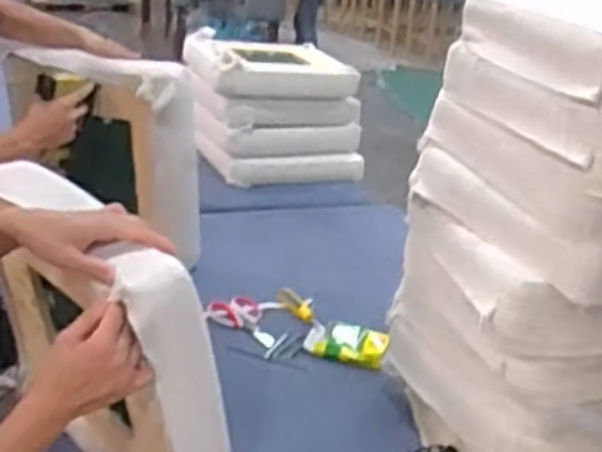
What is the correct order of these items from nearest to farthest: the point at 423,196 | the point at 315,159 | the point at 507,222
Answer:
the point at 507,222
the point at 423,196
the point at 315,159

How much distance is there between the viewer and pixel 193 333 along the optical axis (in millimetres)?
1089

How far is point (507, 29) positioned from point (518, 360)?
1.589ft

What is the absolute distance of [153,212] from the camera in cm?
204.3

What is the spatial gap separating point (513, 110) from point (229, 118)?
63.33 inches

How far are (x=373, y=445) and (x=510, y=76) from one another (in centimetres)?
65.4

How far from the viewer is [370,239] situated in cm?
214.2

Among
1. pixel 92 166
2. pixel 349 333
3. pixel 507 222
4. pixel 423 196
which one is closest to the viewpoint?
pixel 507 222

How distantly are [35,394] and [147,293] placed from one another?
160 mm

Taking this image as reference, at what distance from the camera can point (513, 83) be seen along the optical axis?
1228 millimetres

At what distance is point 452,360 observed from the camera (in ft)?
4.706

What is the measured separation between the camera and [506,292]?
1179 millimetres

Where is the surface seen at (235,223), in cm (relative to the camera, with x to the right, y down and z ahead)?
(-15.9, -0.6, 217.5)

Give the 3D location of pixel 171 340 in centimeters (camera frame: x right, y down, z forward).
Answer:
(-15.4, 13.6, 106.3)

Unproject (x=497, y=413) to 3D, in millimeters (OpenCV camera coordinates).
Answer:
(295, 281, 1295)

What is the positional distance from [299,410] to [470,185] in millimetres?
519

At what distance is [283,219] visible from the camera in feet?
7.143

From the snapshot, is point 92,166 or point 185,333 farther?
point 92,166

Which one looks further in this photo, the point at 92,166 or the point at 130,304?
the point at 92,166

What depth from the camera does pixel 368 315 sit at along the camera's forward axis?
2.152 metres

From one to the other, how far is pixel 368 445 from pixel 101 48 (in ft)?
3.887

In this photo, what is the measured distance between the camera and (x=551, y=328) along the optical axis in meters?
1.157

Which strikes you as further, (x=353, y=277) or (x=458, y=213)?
(x=353, y=277)
